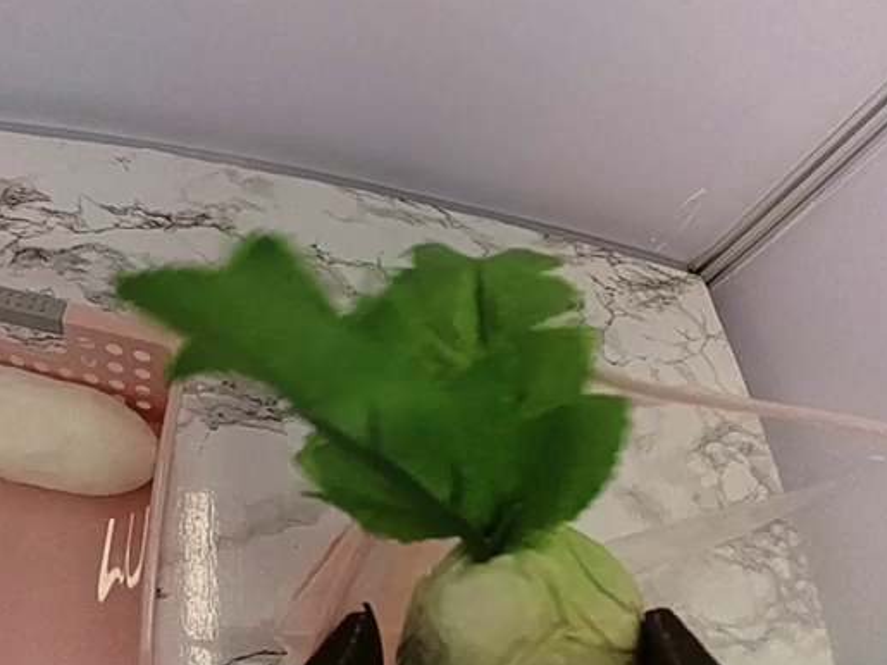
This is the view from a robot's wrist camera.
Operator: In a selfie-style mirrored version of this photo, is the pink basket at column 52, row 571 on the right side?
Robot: yes
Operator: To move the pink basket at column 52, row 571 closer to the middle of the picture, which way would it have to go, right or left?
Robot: right
